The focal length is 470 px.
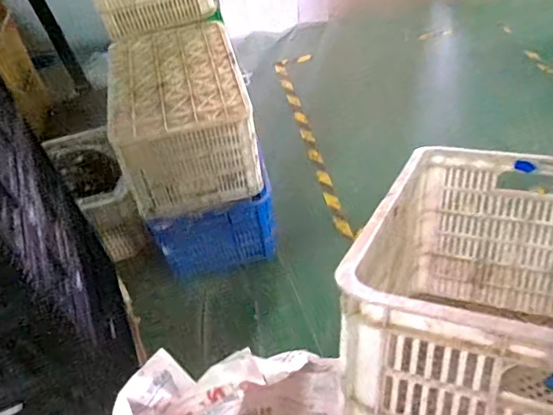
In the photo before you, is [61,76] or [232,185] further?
[61,76]

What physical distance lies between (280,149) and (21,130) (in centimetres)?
187.5

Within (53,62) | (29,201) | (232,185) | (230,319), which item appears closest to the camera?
(29,201)

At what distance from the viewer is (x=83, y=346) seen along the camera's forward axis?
39.69 inches

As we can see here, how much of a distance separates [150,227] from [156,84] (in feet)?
1.535

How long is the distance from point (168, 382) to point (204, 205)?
0.960 metres

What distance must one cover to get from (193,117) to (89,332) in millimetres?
647

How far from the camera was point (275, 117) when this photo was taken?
2758 millimetres

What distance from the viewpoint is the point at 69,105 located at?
2.212 m

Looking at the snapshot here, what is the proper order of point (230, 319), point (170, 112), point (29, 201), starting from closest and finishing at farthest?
point (29, 201)
point (170, 112)
point (230, 319)

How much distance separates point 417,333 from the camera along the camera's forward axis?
15.52 inches

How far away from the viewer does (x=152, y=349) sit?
5.499ft

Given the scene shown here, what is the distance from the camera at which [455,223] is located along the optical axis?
3.087ft

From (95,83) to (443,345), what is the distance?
7.170 ft

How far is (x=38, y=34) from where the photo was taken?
1.998m

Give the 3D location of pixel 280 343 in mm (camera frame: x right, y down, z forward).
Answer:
(15, 482, 1677)

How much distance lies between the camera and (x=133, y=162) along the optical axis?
1.429 m

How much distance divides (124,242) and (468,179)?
1.264 metres

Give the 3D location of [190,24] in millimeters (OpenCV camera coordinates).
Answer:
(-314, -668, 1726)

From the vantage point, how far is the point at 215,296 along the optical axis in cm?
169.1

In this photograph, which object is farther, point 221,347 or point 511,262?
point 221,347

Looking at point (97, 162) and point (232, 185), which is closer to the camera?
point (232, 185)

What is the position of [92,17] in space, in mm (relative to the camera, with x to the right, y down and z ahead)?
(-773, -798, 1983)
